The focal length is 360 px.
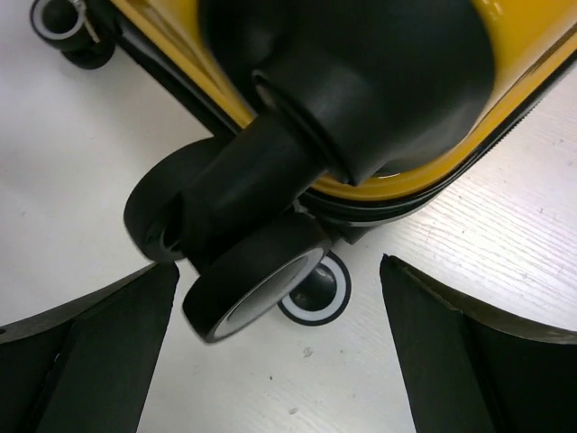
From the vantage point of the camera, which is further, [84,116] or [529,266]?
[84,116]

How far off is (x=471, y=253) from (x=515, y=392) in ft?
0.773

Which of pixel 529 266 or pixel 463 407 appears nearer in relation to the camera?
pixel 463 407

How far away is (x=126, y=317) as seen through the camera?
10.5cm

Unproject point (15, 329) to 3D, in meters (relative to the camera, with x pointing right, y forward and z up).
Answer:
(-0.061, 0.078, -0.024)

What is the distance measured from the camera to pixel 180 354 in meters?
0.297

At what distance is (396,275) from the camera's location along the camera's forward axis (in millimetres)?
129

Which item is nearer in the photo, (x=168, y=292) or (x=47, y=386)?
(x=47, y=386)

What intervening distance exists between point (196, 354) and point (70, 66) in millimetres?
314

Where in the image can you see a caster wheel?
[257, 289]

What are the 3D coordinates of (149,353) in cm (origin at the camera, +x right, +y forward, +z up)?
(-4.8, 12.1, -4.6)

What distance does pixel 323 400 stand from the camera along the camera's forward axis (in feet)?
0.900

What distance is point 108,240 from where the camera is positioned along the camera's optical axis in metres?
0.324

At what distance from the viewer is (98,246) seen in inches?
12.78

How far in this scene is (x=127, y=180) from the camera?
33.0cm

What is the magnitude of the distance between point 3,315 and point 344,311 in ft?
1.035

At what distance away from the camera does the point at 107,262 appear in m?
0.321

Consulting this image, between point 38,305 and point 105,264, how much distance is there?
76 mm
